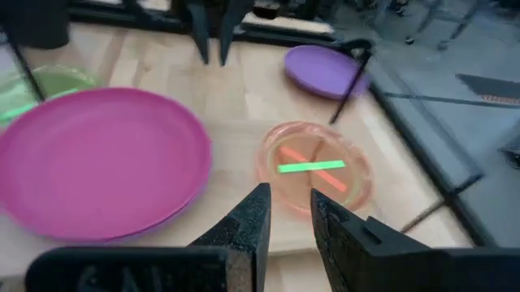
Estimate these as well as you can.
To grab the magenta plate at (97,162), do I steer left or right?
1) right
2) left

2

Looking at this photo, what's the depth of the magenta plate?
1) 276 mm
2) 391 mm
3) 553 mm
4) 195 mm

1

